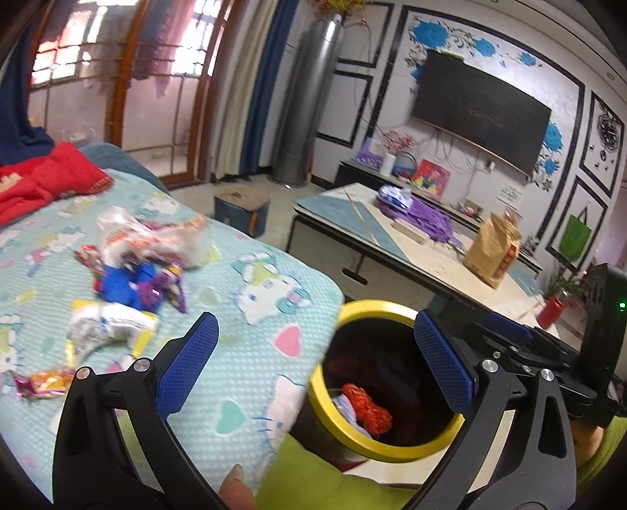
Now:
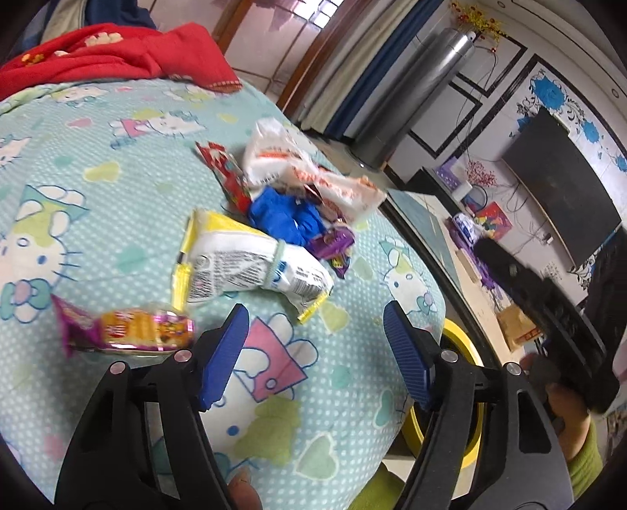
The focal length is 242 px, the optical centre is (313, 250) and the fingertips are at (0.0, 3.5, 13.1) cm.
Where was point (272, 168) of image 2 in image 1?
[118, 249]
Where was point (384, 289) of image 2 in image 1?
[231, 308]
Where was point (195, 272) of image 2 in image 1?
[72, 340]
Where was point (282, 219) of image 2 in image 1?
[117, 287]
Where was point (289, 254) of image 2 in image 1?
[107, 311]
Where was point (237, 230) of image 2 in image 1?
[82, 306]
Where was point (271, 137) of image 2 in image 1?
[109, 226]
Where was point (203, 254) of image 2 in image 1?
[70, 328]
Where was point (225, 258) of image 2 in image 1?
[76, 326]
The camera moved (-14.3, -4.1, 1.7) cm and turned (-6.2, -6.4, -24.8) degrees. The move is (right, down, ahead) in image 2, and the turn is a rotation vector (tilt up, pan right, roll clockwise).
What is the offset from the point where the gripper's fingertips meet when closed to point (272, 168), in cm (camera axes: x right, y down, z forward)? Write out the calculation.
Same point in image 1: (118, 249)
Lens distortion: too large to triangulate
Depth ≈ 21.9 cm
Right of the camera ≈ -3.8 cm
Down from the camera ≈ -7.8 cm
From the fingertips = (right, down, depth) - fingertips = (-3.8, -7.8, 21.9) - (0.0, 3.5, 13.1) = (-3.8, -11.3, 8.8) cm
Is that point where the fingertips would close? no
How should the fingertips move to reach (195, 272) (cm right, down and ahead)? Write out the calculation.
Same point in image 1: (72, 340)
Lens distortion: too large to triangulate
Depth ≈ 13.0 cm
Right of the camera ≈ -6.9 cm
Down from the camera ≈ 1.3 cm
From the fingertips = (right, down, depth) - fingertips = (-6.9, 1.3, 13.0) - (0.0, 3.5, 13.1) = (-6.9, -2.2, -0.1) cm
Is that point where the fingertips would close? no
